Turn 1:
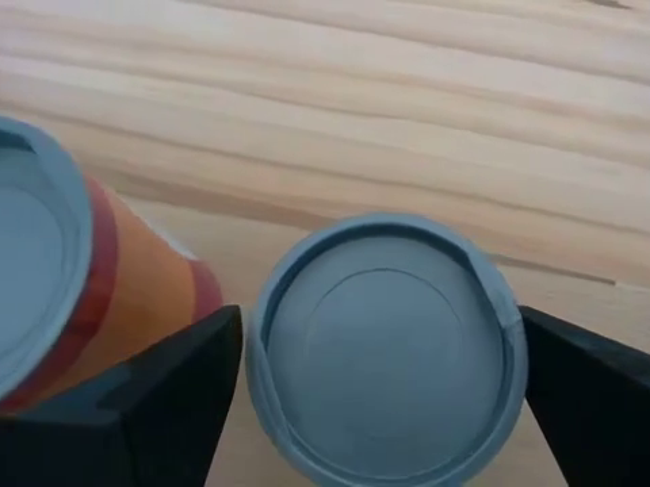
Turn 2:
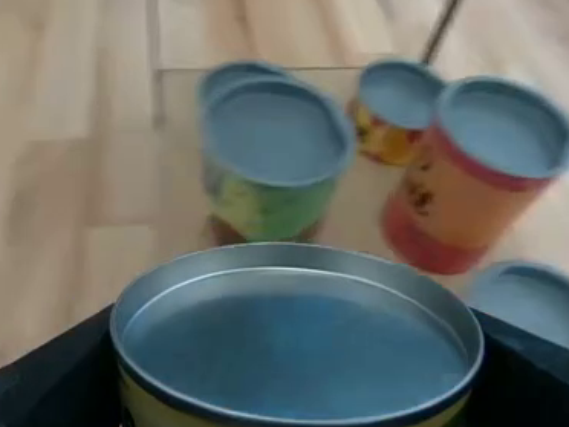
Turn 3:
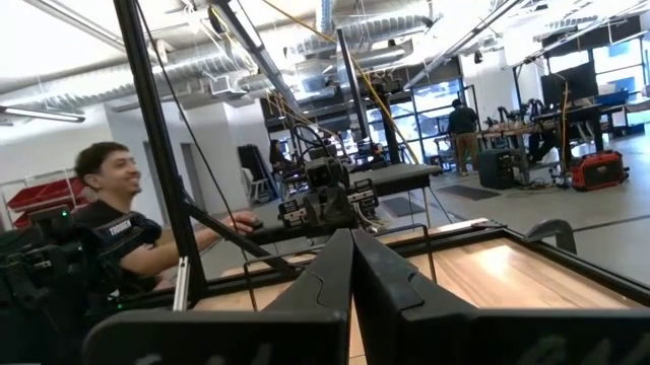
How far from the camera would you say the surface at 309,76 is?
About 4942 millimeters

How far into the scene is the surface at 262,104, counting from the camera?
About 5171 millimeters

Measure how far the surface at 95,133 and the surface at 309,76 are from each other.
About 3031 millimeters

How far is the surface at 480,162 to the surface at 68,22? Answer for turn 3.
About 4761 millimeters

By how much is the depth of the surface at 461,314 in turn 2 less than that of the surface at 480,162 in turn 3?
4258 millimeters

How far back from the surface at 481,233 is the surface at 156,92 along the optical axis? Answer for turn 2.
About 148 millimeters

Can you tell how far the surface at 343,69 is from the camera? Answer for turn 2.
About 448 millimeters

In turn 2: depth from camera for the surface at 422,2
About 532 millimeters

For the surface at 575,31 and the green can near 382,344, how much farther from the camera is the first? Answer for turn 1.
About 151 millimeters

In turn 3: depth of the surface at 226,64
About 4151 millimeters

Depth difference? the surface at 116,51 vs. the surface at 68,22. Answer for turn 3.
About 782 millimeters

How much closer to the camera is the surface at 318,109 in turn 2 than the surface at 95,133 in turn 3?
4087 millimeters

